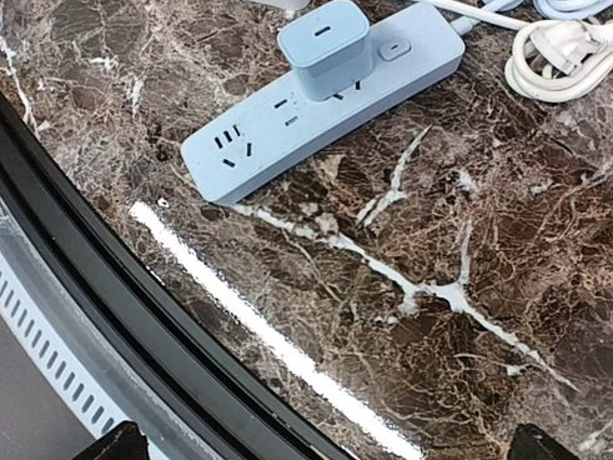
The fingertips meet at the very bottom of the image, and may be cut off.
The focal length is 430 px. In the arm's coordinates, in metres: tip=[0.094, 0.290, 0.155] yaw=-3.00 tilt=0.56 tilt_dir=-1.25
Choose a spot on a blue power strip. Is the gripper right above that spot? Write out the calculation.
Blue power strip: at (271, 130)
Spot straight below the gripper: (359, 354)
Error right in the image ≈ -0.044 m
Error up in the image ≈ 0.123 m
Image right, in the arm's axes = (cos(yaw), sin(yaw)) = (cos(-3.00), sin(-3.00)) = (-0.990, -0.141)
Image up, in the arm's axes = (-sin(yaw), cos(yaw)) = (0.141, -0.990)
Move = error right × image right + error up × image up = -0.044 × (-0.990, -0.141) + 0.123 × (0.141, -0.990) = (0.061, -0.116) m
Goal = tip + move = (0.094, 0.290) + (0.061, -0.116) = (0.155, 0.174) m
Length of the move = √(0.061² + (-0.116)²) = 0.131 m
Lined up (within 0.02 m)? 0.131 ≥ 0.02, so no
